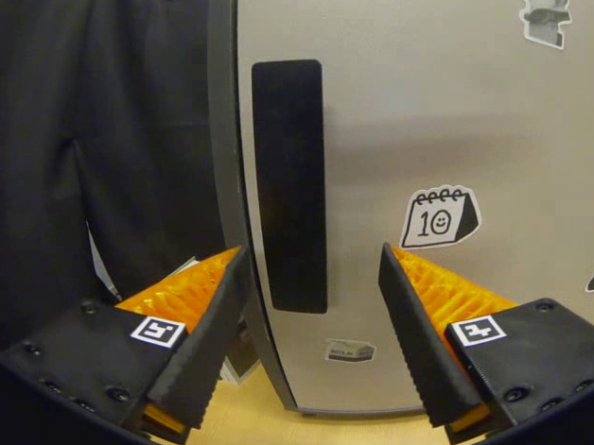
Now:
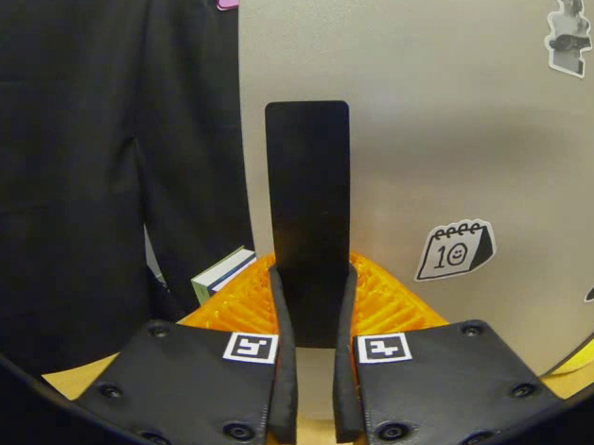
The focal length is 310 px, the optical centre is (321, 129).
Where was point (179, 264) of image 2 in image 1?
[126, 275]
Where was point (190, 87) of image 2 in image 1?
[131, 83]
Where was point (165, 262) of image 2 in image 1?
[114, 273]
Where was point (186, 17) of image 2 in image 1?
[131, 7]
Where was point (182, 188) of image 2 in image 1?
[123, 191]
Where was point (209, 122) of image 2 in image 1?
[150, 120]
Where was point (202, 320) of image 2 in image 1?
moved
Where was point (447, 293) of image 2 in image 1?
hidden
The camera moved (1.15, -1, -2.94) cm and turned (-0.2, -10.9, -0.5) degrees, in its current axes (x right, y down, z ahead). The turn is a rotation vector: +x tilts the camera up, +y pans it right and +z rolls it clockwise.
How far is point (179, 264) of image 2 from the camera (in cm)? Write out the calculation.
Same point in image 1: (126, 275)
Lens distortion: too large to triangulate
Estimated depth: about 76.4 cm
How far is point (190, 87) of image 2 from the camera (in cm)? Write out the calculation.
Same point in image 1: (131, 83)
Lens distortion: too large to triangulate
Estimated depth: about 76.6 cm
